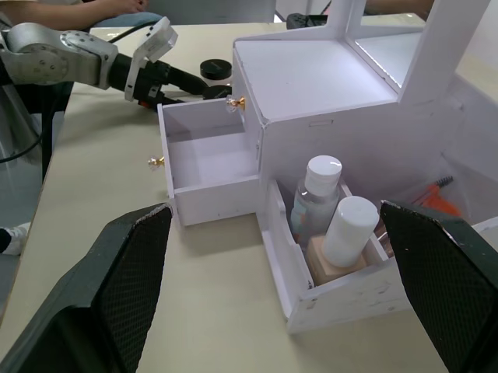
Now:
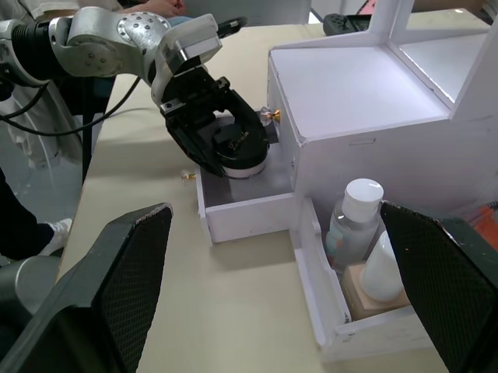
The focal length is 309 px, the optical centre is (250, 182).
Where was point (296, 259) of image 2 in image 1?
[264, 241]
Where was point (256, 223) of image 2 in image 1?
[224, 207]
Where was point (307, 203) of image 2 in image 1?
[272, 185]
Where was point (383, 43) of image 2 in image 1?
[340, 38]
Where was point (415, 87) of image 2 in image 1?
[369, 75]
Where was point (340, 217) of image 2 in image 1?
[303, 194]
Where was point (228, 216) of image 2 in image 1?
[196, 200]
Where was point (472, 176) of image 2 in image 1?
[421, 158]
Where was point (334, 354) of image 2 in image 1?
[300, 323]
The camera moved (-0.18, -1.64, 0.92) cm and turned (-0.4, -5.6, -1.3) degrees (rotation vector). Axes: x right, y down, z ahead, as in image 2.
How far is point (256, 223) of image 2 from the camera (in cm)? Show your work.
Match in image 1: (224, 207)
Lens distortion: small
With the camera's turn undone = (224, 207) rotated by (0.4, 5.6, 1.3) degrees = (254, 204)
Parallax in y = 204 - 223 = -19 px
Pixels from centre = 204 - 182 = 22 px
Depth = (focal length * move down - pixels from centre * move ahead) / parallax = (309 * (-1.64) - 22 * 0.92) / (-19) = (-506.76 - 20.24) / (-19) = -527 / (-19) = 27.7 cm
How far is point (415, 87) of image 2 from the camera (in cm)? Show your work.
Match in image 1: (369, 75)
Lens distortion: small
With the camera's turn undone = (369, 75) rotated by (0.4, 5.6, 1.3) degrees = (408, 71)
Parallax in y = 71 - 87 = -16 px
Pixels from centre = 71 - 182 = -111 px
Depth = (focal length * move down - pixels from centre * move ahead) / parallax = (309 * (-1.64) - (-111) * 0.92) / (-16) = (-506.76 - (-102.12)) / (-16) = -404.64 / (-16) = 25.3 cm
